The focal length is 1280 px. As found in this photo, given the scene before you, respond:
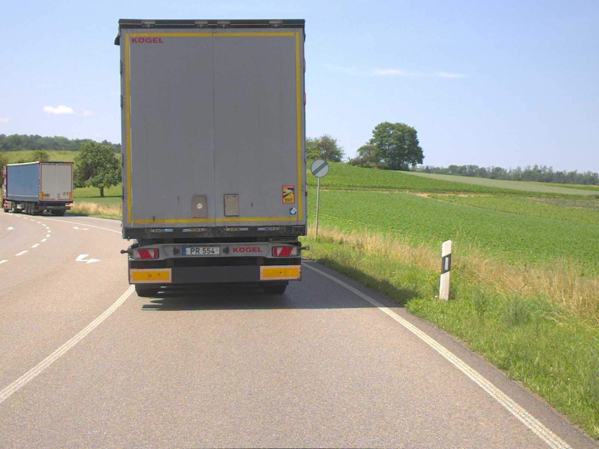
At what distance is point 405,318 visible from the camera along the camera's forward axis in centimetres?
1660

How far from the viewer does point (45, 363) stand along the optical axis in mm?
12133

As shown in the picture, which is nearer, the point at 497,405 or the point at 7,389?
the point at 497,405

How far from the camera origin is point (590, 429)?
8732 millimetres

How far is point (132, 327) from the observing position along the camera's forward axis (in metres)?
15.4

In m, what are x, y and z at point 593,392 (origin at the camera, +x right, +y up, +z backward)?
(2.22, -1.26, -9.70)

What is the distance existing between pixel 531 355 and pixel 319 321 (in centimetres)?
487

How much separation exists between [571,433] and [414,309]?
9211 mm

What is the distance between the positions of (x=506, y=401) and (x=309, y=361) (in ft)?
9.04

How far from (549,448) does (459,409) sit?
4.88 feet

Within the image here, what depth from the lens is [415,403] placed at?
386 inches

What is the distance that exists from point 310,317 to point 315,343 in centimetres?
308

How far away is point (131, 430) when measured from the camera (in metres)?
8.54

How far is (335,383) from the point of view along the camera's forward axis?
431 inches

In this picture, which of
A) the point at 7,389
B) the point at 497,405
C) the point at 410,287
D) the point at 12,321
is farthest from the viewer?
the point at 410,287

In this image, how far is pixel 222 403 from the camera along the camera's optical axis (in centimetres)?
981

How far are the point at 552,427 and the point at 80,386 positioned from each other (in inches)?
157

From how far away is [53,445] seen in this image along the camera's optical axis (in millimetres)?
8073

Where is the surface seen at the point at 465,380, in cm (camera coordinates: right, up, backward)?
(143, -134, -1111)

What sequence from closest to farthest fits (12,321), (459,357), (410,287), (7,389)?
(7,389) → (459,357) → (12,321) → (410,287)

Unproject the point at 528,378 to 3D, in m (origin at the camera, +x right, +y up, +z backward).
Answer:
(1.95, -1.30, -10.97)

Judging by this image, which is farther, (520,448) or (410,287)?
(410,287)

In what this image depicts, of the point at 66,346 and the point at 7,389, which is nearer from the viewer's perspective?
the point at 7,389
